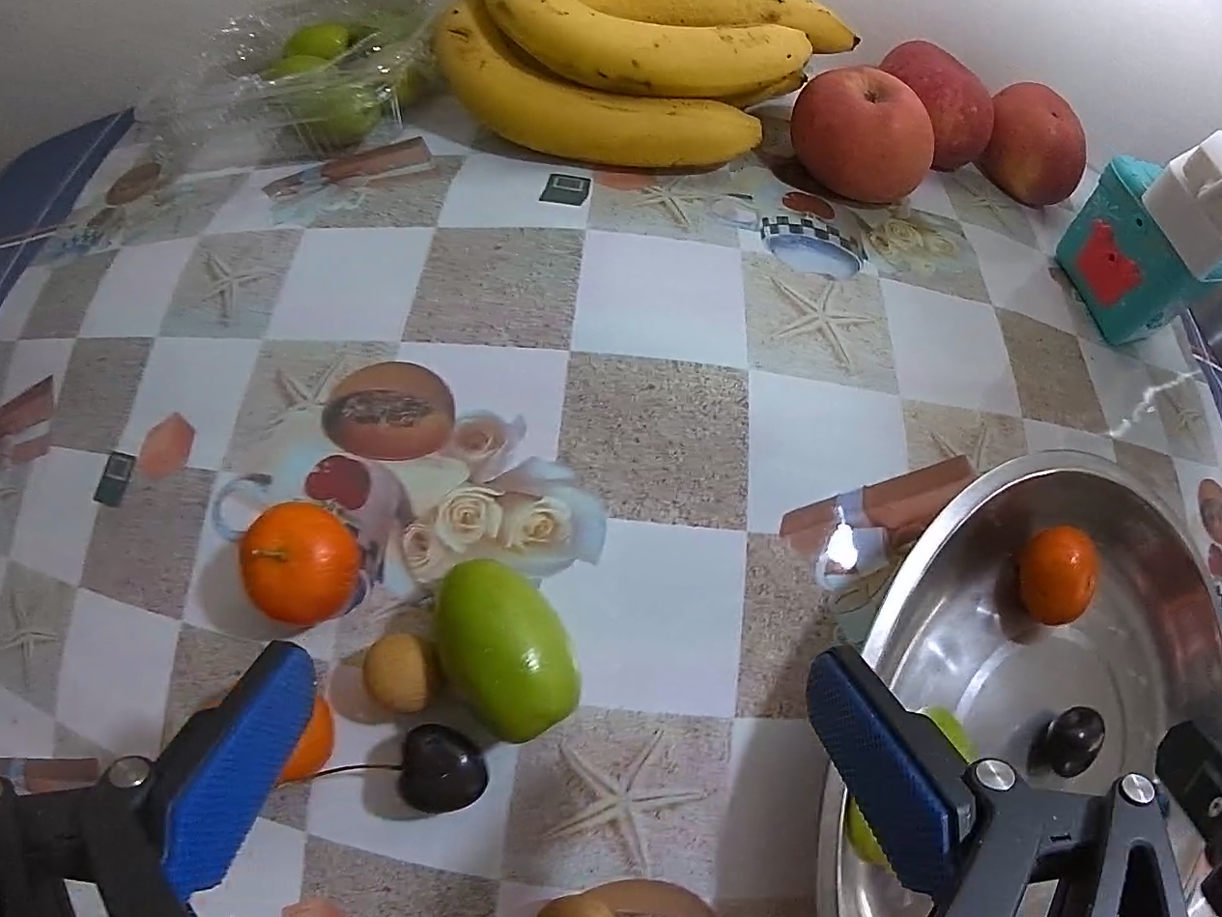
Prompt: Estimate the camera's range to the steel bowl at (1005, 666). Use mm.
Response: 163 millimetres

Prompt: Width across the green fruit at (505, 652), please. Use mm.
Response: 33 millimetres

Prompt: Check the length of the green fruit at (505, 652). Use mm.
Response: 51 millimetres

